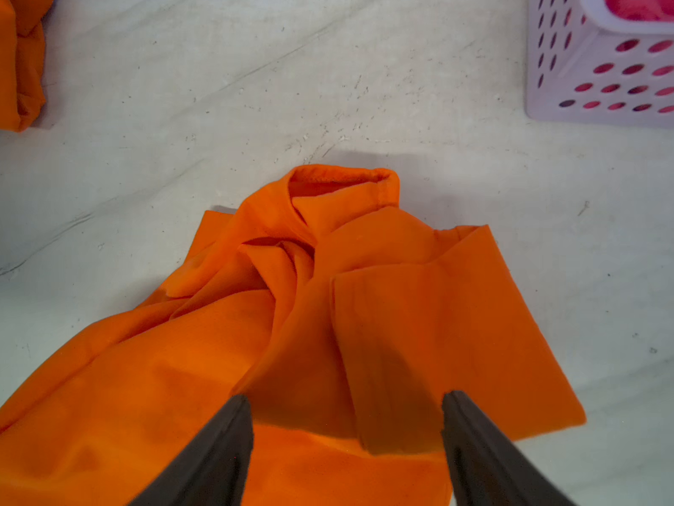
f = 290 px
lateral and vertical TCP move to the white perforated basket @ (647, 77)	Right: 164 millimetres, up: 95 millimetres.
forward reach from the jaw tips to the white perforated basket @ (647, 77)	116 millimetres.
